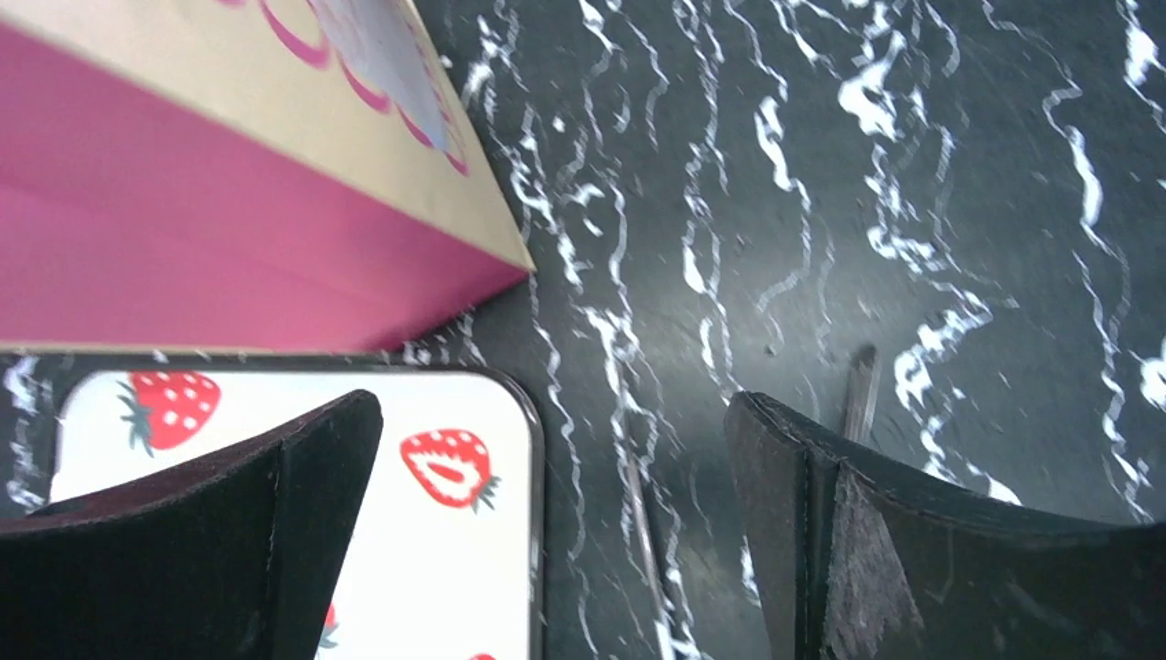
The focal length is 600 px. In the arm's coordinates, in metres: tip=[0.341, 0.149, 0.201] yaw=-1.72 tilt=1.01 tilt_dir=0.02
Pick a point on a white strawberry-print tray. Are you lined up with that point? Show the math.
White strawberry-print tray: at (439, 576)
Where the gripper would land if lowered vertically: (651, 401)
Offset right in the image ~ -0.126 m
Offset up in the image ~ -0.102 m
Image right, in the arm's axes = (cos(yaw), sin(yaw)) = (cos(-1.72), sin(-1.72)) = (-0.149, -0.989)
Image up, in the arm's axes = (-sin(yaw), cos(yaw)) = (0.989, -0.149)
Move = offset right * image right + offset up * image up = -0.126 * (-0.149, -0.989) + (-0.102) * (0.989, -0.149) = (-0.082, 0.140) m
Goal = tip + move = (0.341, 0.149) + (-0.082, 0.140) = (0.259, 0.289) m
Distance to move = sqrt((-0.082)**2 + 0.140**2) = 0.162 m
Lined up (within 0.02 m)? 0.162 >= 0.02, so no
